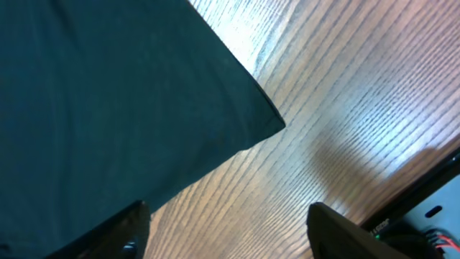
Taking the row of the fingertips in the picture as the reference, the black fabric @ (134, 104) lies above it.
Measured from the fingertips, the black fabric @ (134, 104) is 20.9 cm away.
